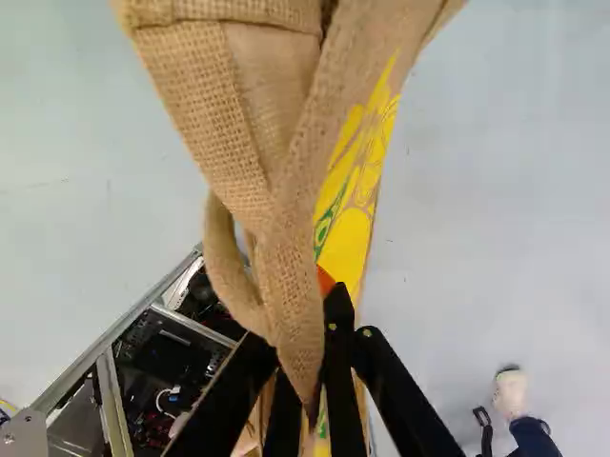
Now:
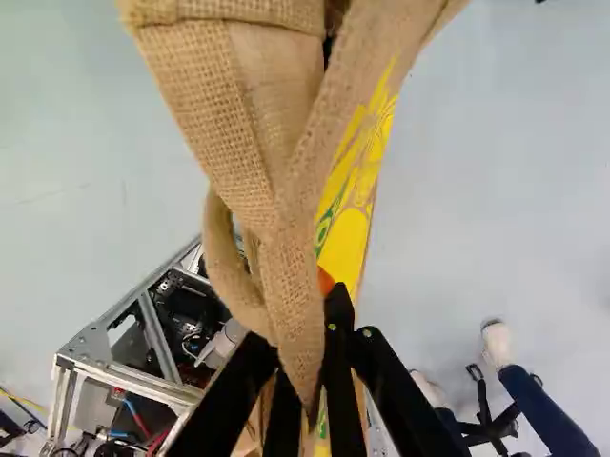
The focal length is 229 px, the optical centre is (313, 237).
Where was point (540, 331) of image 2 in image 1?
[557, 379]
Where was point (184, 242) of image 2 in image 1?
[175, 254]
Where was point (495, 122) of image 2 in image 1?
[550, 152]
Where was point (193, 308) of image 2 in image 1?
[172, 362]
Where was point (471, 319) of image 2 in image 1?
[487, 363]
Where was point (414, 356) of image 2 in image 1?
hidden
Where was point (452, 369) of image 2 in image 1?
[458, 411]
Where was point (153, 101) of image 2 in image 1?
[150, 90]
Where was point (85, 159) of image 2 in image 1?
[66, 151]
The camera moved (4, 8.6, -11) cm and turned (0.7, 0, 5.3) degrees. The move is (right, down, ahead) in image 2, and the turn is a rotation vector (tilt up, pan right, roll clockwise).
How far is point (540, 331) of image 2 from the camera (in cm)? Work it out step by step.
Match in image 1: (557, 379)
Lens distortion: too large to triangulate
Depth ≈ 106.7 cm
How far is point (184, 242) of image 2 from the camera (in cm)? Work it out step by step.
Match in image 1: (175, 254)
Lens distortion: small
Corrected for the turn = (175, 254) rotated by (-0.7, 0, -5.3) degrees = (177, 270)
Parallax in y = 270 - 242 = 28 px
Pixels from centre = 270 - 237 = 33 px
Depth = (focal length · move down - pixels from centre · move ahead) / parallax = (229 · 8.6 - 33 · (-11)) / 28 = (1969.4 - (-363)) / 28 = 2332.4 / 28 = 83.3 cm
